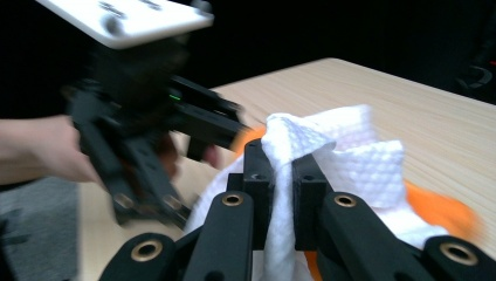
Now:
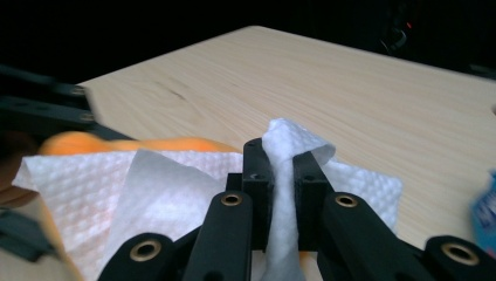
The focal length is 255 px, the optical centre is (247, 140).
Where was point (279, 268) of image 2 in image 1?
moved
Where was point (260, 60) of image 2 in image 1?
[344, 95]
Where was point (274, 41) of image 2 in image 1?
[356, 76]
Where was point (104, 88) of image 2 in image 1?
hidden
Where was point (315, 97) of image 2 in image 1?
[412, 144]
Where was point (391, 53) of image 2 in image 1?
[469, 92]
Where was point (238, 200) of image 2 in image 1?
on the gripper
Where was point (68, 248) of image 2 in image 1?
out of view
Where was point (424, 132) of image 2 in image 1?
out of view
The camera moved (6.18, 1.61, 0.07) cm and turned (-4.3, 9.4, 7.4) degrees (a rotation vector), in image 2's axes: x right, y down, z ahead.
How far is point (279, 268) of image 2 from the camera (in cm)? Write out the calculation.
Same point in image 1: it moved, so can't triangulate
Depth by eye ≈ 7.4 cm
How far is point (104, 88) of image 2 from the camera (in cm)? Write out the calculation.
Same point in image 1: hidden, so can't triangulate
Depth by eye ≈ 43.4 cm
